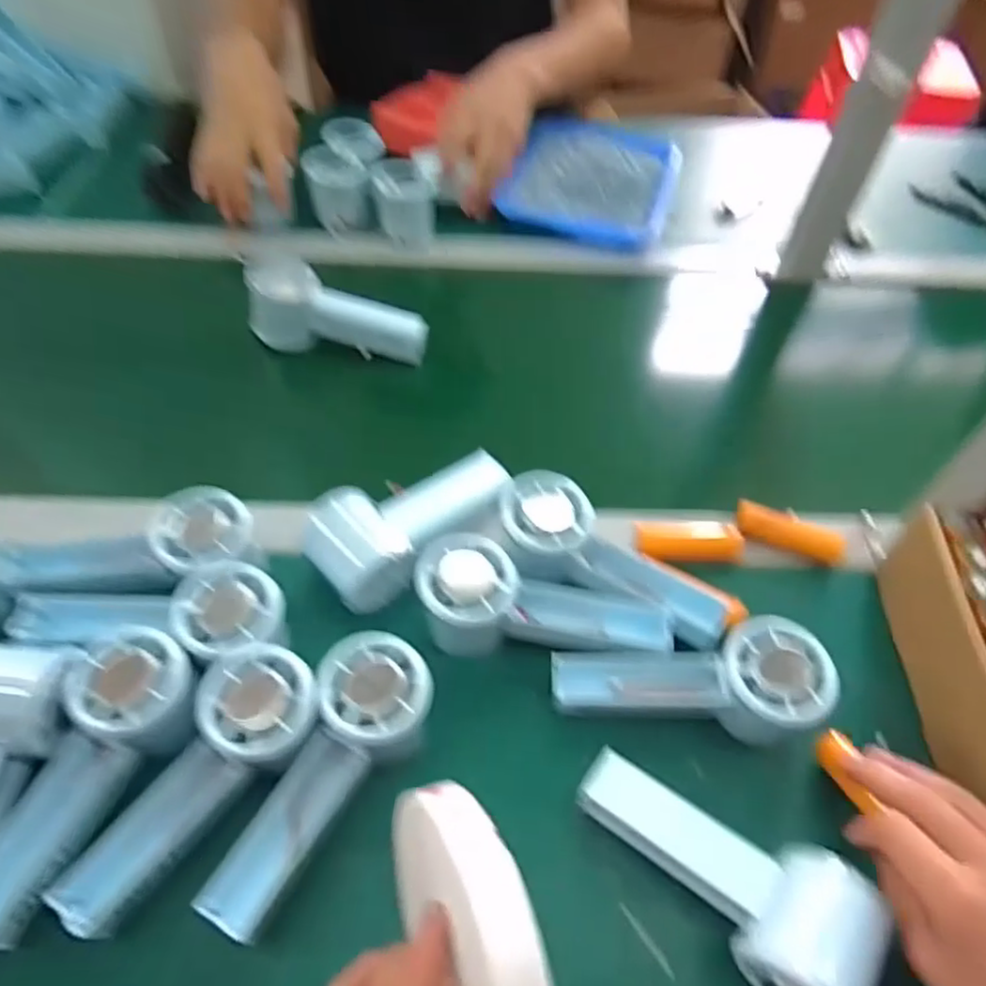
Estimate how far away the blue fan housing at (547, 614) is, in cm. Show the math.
Edges: (425, 617), (662, 611)
Actual size: about 14.7 cm
Size in pixels = sqrt((662 - 425)^2 + (617 - 611)^2) = 237 px
Focal length: about 680 px
Depth = focal length * actual size / size in pixels = 680 * 14.7 / 237 = 42.2 cm
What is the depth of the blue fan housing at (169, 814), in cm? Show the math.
Edges: (293, 652), (86, 940)
Actual size: about 18.0 cm
Size in pixels = sqrt((293 - 86)^2 + (940 - 652)^2) = 355 px
Depth = focal length * actual size / size in pixels = 680 * 18.0 / 355 = 34.5 cm
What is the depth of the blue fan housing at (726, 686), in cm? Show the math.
Edges: (560, 711), (832, 662)
Actual size: about 16.2 cm
Size in pixels = sqrt((832 - 560)^2 + (711 - 662)^2) = 276 px
Depth = focal length * actual size / size in pixels = 680 * 16.2 / 276 = 39.9 cm
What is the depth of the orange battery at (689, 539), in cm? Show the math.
Edges: (634, 541), (744, 541)
Actual size: about 7.7 cm
Size in pixels = 744 - 634 = 110 px
Depth = focal length * actual size / size in pixels = 680 * 7.7 / 110 = 47.6 cm
